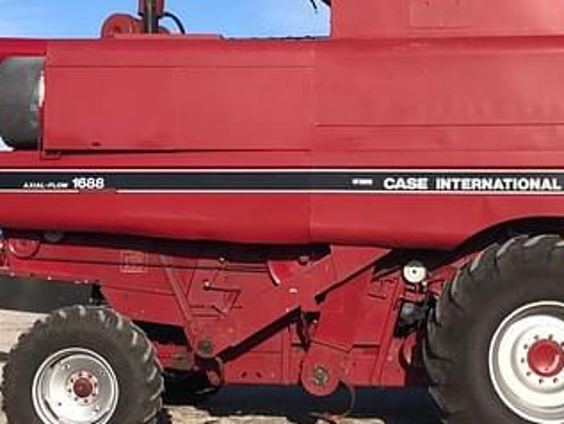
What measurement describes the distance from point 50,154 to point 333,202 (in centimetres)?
206

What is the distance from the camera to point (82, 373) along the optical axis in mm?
6077

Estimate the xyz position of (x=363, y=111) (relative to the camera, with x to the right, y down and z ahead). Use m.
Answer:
(0.56, -0.68, 5.75)

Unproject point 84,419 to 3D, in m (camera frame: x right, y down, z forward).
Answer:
(-1.34, 1.42, 6.07)

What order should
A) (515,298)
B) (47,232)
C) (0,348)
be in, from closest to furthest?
(515,298) < (47,232) < (0,348)

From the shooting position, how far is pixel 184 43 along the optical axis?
6.17 metres

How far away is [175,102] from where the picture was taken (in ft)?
19.7

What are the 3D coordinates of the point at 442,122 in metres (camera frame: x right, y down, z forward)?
(1.07, -0.60, 5.65)

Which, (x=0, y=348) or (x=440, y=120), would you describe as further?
(x=0, y=348)

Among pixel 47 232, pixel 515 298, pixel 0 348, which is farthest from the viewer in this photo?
pixel 0 348

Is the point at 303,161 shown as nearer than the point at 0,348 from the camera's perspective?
Yes

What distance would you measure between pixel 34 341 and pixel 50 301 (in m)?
0.44

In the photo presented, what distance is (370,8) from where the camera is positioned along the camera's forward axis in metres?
6.11

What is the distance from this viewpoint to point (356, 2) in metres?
6.13

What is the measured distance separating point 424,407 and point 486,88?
3381 millimetres

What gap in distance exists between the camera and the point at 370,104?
5.75 meters

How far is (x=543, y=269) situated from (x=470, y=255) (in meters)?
0.76

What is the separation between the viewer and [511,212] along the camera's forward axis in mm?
5590

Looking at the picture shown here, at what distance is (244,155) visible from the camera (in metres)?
5.91

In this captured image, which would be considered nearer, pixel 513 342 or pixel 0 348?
pixel 513 342

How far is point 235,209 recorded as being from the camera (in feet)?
19.5

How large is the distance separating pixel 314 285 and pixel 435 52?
1.81m

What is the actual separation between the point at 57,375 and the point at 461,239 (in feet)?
9.61
